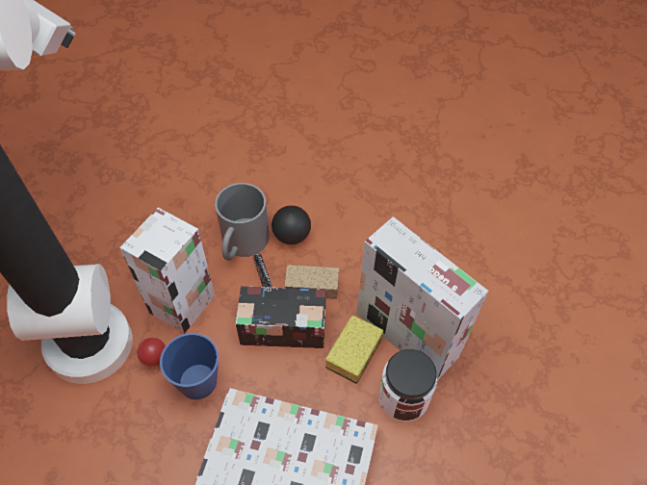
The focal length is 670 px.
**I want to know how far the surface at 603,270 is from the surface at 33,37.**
My estimate is 93.5 centimeters.

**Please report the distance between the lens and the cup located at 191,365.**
About 102.3 centimeters.

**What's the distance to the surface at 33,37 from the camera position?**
Roughly 84.4 centimeters.

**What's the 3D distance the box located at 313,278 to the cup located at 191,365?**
roughly 23.0 centimeters

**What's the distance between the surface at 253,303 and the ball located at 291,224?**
That's roughly 16.1 centimeters.

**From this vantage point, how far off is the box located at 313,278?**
I'd estimate 107.8 centimeters.

